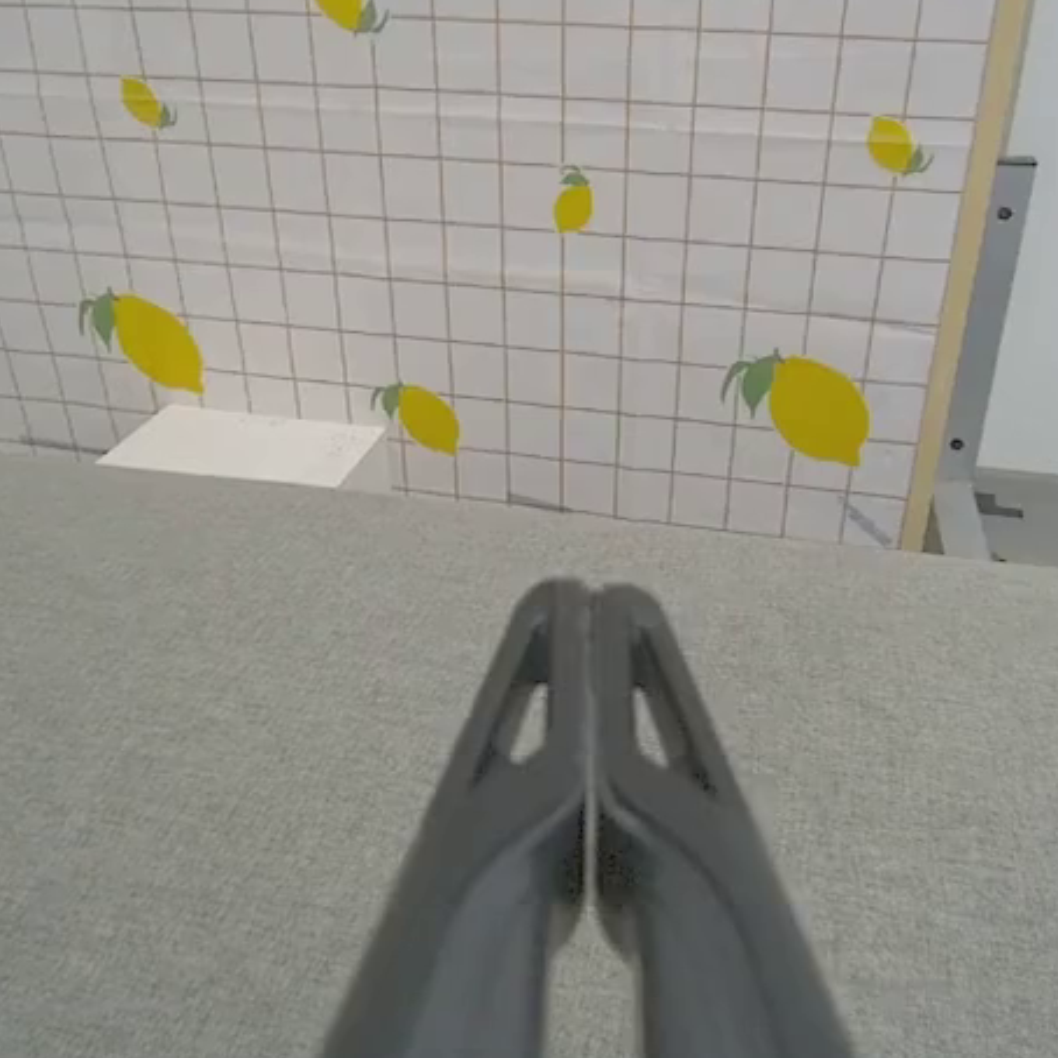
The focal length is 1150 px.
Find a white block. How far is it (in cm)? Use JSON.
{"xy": [304, 446], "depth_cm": 101.5}
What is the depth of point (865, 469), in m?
0.946
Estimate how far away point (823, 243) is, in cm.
86.7
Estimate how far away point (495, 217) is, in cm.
91.9
